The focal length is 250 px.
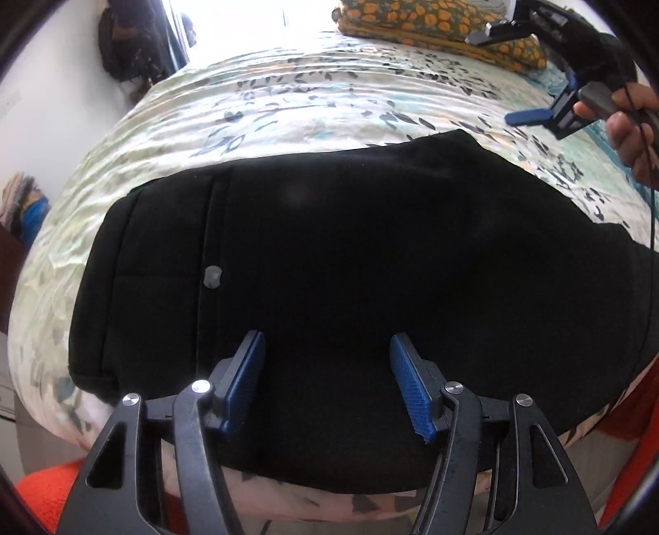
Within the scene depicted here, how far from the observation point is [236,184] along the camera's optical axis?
0.133 meters

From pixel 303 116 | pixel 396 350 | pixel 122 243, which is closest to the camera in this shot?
pixel 396 350

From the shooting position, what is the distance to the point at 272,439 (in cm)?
9.4

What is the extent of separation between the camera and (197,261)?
11.9cm

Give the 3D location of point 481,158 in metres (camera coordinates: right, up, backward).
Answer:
(0.123, 0.090, -0.159)

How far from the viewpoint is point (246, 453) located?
91mm

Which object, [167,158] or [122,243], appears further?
[167,158]

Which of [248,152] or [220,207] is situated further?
[248,152]

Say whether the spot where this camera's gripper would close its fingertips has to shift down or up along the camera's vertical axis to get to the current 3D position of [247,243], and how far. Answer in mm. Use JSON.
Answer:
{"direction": "up", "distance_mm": 49}

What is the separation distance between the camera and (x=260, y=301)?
0.379 feet

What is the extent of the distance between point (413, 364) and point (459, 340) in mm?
44

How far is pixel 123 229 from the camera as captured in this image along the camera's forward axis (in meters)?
0.125

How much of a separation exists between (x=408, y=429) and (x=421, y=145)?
0.618 ft

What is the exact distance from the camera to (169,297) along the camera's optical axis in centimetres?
11.2

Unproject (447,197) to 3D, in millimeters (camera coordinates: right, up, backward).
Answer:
(76, 47, -142)

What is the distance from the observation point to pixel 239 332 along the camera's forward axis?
0.110 meters

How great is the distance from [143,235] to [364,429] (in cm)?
15.8

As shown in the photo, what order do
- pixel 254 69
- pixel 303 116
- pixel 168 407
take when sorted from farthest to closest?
pixel 254 69
pixel 303 116
pixel 168 407

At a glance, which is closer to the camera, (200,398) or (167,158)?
(200,398)

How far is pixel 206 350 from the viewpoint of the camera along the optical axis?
105 mm

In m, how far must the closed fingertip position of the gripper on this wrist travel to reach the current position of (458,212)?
0.109

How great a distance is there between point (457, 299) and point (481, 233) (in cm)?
4.8

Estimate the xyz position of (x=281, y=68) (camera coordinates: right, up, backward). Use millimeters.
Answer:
(-96, 442, -414)

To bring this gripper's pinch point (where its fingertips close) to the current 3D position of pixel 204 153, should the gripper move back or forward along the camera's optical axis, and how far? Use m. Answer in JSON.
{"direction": "forward", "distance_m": 0.124}

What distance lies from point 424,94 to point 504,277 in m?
0.375

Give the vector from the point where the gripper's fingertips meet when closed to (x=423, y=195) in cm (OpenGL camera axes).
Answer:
(5.8, 8.0, -0.8)

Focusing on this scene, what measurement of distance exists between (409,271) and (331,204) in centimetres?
5.2
